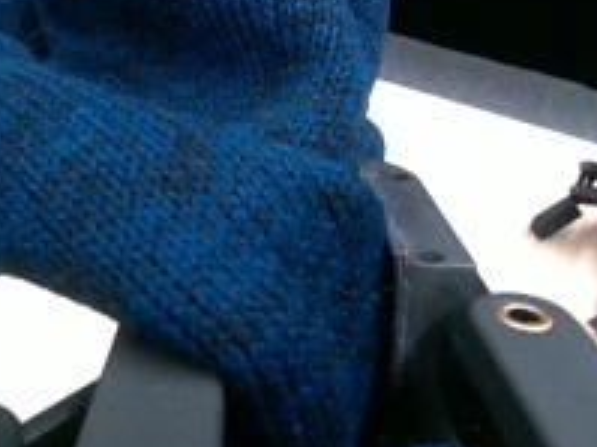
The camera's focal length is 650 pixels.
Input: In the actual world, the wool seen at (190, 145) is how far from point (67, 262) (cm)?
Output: about 1.9 cm
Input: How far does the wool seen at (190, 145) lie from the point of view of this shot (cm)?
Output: about 7.3 cm
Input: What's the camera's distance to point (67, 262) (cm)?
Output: about 6.9 cm
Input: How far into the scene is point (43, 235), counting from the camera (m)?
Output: about 0.069 m
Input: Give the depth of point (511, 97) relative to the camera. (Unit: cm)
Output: about 143.0 cm
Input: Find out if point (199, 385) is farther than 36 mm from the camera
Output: yep
